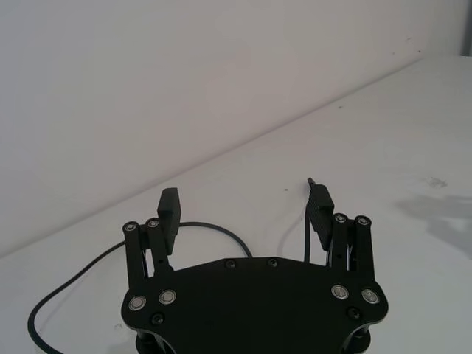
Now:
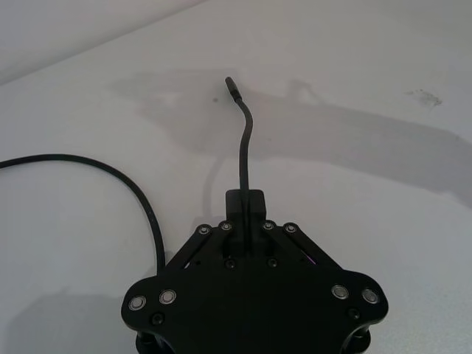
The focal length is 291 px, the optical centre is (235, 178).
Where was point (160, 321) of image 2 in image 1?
on the gripper
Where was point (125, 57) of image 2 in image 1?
[225, 169]
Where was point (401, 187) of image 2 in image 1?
[411, 243]
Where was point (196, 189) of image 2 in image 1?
[271, 245]
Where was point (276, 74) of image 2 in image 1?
[324, 173]
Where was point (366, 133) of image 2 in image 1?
[387, 209]
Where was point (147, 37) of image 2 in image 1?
[238, 156]
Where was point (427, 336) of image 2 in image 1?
[421, 331]
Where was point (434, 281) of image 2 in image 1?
[430, 300]
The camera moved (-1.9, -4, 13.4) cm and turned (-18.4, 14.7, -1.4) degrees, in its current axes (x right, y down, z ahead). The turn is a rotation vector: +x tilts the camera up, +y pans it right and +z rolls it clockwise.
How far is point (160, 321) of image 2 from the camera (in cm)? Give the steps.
In image 1: it moves with the camera, so can't triangulate
Depth ≈ 9.1 cm
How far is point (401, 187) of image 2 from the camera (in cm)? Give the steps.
In image 1: (411, 243)
Lens distortion: small
With the camera's turn undone = (411, 243) rotated by (18.4, -14.7, 1.4) degrees = (318, 149)
Disparity in x = 318 − 401 = -83 px
Pixels from centre = 318 − 235 = 83 px
Depth = (focal length × move right − pixels from centre × move ahead) / disparity = (291 × (-1.9) − 83 × 13.4) / (-83) = (-552.9 − 1112.2) / (-83) = -1665.1 / (-83) = 20.1 cm
